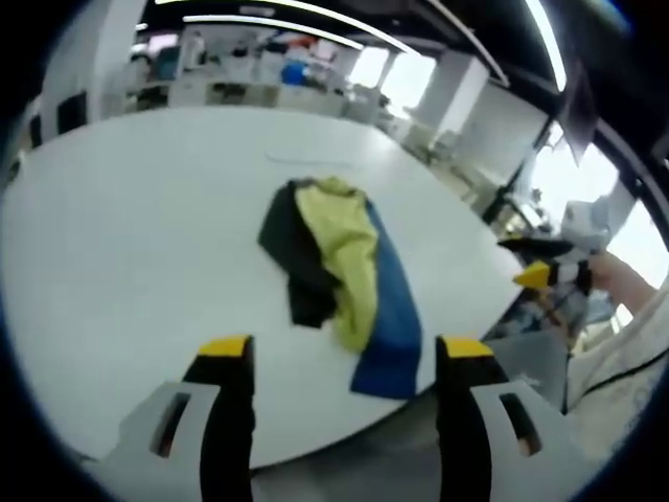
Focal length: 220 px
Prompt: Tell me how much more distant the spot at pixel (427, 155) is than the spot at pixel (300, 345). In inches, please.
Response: 130.6 inches.

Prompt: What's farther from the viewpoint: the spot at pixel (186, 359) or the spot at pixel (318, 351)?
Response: The spot at pixel (318, 351).

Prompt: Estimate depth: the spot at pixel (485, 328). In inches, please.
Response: 13.9 inches.

